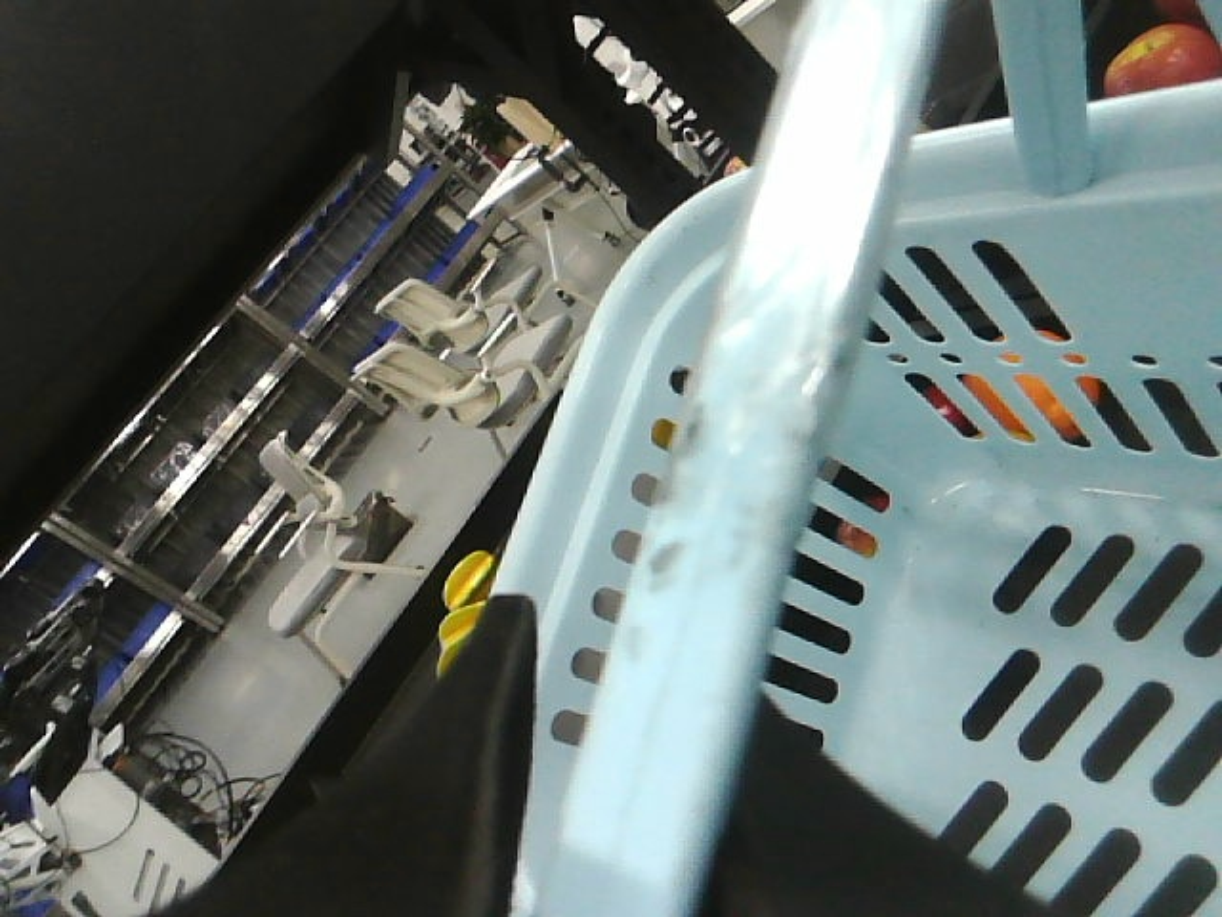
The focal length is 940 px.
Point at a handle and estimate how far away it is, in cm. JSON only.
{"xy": [652, 788], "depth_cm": 7.5}
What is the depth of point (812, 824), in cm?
7.0
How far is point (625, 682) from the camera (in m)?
0.082
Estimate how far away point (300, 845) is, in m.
0.067
